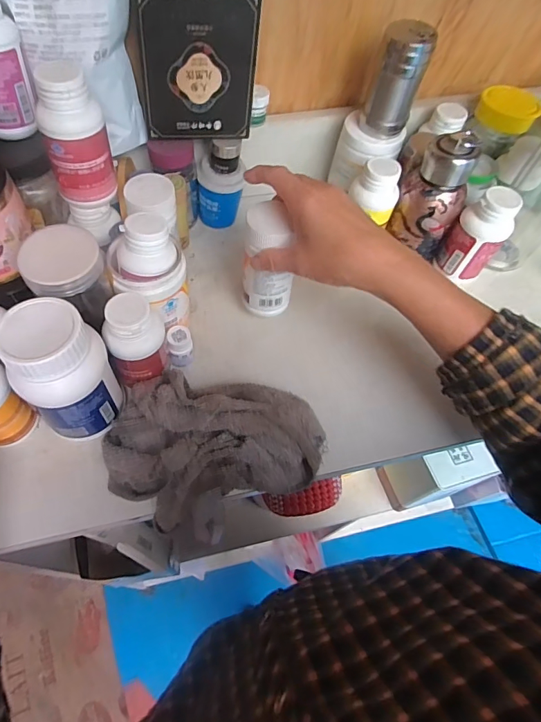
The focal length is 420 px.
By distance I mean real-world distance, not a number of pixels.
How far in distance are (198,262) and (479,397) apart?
1.126 ft

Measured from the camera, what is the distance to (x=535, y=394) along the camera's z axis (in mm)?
325

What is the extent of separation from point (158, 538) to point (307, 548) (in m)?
0.62

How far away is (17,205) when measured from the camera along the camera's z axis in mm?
333

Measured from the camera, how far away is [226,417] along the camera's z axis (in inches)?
14.49

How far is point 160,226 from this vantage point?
36.2 centimetres

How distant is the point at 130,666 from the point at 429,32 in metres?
1.49

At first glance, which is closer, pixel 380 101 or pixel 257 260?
pixel 257 260

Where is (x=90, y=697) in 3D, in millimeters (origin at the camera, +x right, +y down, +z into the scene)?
(-495, 910, 1124)

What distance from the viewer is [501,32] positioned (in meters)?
0.52

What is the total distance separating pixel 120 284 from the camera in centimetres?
36.3

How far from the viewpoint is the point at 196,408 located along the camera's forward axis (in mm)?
369

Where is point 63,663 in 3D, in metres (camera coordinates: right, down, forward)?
(-0.591, 0.850, 1.157)

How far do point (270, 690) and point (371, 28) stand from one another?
1.990 ft

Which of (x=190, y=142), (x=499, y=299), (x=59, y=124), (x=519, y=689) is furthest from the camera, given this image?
(x=499, y=299)

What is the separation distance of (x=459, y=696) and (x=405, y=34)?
516 millimetres

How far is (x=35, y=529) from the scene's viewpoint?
355mm

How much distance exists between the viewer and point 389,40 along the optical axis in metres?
0.42

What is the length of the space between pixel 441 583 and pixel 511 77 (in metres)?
0.63

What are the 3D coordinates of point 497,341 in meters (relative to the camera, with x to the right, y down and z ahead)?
(0.162, -0.015, 0.324)

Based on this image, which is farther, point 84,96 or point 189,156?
point 189,156

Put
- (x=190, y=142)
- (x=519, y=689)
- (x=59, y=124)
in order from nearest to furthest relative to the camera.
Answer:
(x=519, y=689) < (x=59, y=124) < (x=190, y=142)
